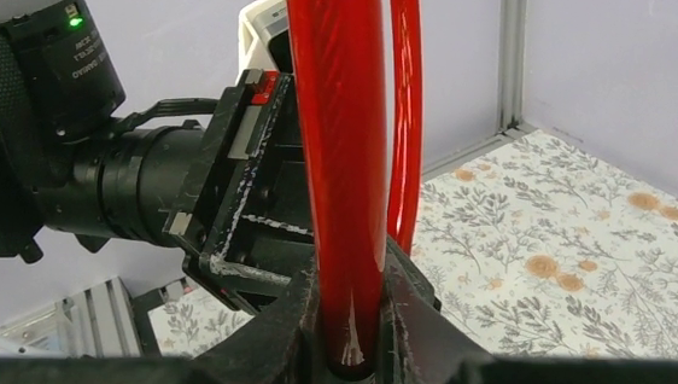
Judging from the image, how far is the spot at pixel 346,151 from the spot at pixel 536,213, in inches? Digits only.
28.1

What is the depth value of the spot at pixel 536,213, in inches? Digits only.
29.0

Estimate how far from the lens the spot at pixel 637,316 is. In inches, please. Digits only.
22.6

For my depth test, please say which of the spot at pixel 609,234 and the spot at pixel 432,86 is the farther object.
spot at pixel 432,86

the spot at pixel 282,329 further than 2 inches from cam
Yes

